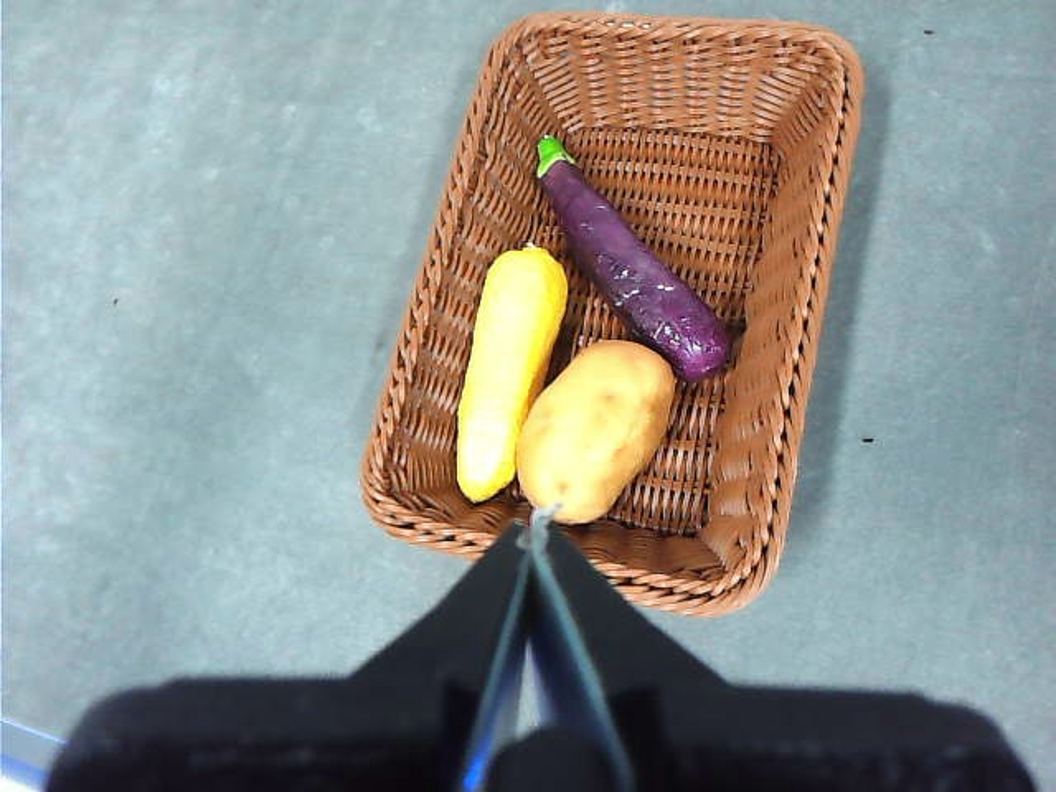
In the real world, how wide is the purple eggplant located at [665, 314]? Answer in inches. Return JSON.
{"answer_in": 1.2}
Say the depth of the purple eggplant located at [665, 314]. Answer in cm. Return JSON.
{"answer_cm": 35.1}
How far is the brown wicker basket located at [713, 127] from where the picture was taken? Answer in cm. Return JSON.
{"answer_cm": 42.1}
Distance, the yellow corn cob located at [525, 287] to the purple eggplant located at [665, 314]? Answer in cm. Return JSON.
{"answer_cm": 7.1}
